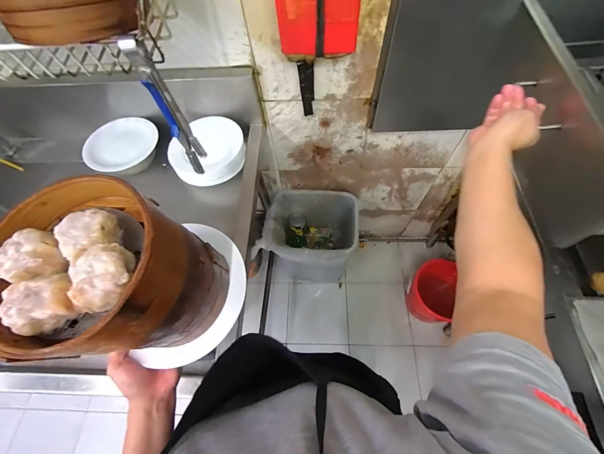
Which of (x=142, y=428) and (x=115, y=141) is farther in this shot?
(x=115, y=141)

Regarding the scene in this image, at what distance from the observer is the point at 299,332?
1318 millimetres

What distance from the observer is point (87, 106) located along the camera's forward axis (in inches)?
31.55

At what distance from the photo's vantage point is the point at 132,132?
72.5cm

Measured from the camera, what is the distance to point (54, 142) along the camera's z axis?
32.60 inches

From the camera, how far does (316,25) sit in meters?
0.531

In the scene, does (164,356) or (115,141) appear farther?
(115,141)

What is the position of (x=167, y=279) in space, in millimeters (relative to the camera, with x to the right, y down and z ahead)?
(-113, 44, 225)

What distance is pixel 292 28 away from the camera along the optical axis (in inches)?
21.48

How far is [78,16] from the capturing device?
0.974 feet

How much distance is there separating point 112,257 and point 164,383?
0.220 metres

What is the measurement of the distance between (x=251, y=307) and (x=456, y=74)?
3.927 feet

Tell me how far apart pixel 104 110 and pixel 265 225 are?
0.604m

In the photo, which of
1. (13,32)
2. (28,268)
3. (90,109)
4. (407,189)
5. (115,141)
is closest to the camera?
(28,268)

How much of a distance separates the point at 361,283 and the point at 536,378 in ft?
4.153

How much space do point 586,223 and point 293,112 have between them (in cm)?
66.8

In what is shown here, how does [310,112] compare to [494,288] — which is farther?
[310,112]

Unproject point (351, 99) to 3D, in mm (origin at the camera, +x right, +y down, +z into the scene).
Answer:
(134, -345, 730)

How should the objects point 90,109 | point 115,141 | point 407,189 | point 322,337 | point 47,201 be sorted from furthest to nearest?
point 322,337
point 407,189
point 90,109
point 115,141
point 47,201

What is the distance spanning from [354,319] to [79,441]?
136.7cm

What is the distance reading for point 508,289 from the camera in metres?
0.271

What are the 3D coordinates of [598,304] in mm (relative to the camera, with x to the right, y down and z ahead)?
(620, 162, 555)

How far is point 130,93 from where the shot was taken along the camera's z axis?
772 millimetres
